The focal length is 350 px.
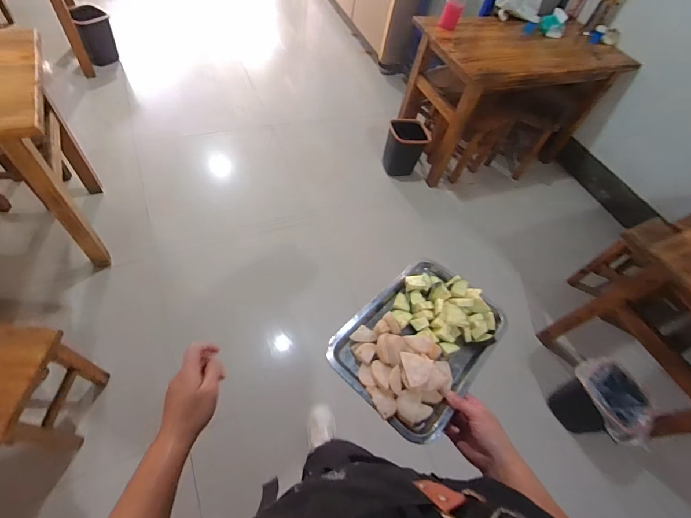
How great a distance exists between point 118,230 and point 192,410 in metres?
1.379

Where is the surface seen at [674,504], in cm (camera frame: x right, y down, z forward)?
(117.8, 88.0, 124.1)

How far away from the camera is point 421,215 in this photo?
84.51 inches

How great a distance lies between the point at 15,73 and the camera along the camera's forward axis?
112.6cm

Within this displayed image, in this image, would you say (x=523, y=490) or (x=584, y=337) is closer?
(x=523, y=490)

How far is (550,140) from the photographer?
2123mm

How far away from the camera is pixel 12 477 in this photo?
107.1 centimetres

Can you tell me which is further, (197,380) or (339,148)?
(339,148)

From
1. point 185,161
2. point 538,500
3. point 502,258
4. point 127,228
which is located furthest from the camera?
point 185,161

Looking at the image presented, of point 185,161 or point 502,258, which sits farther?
point 185,161

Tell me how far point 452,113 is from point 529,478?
171.8 centimetres

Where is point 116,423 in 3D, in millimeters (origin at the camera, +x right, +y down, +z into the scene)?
(-823, 591, 1244)

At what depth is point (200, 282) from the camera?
4.992ft

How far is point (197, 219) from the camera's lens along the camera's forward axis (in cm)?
161.6

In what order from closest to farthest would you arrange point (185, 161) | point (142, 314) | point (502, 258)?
point (142, 314), point (502, 258), point (185, 161)

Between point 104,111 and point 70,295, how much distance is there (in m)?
1.339

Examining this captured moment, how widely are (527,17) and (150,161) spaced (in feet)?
7.147

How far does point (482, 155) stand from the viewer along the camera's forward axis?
2148mm

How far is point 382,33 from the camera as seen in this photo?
241.6 centimetres

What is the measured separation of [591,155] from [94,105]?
3.183 metres

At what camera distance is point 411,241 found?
2.237 meters

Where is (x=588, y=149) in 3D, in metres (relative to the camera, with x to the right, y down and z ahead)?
(1.595, -0.721, 2.279)

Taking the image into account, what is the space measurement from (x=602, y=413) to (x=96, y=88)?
10.185 feet
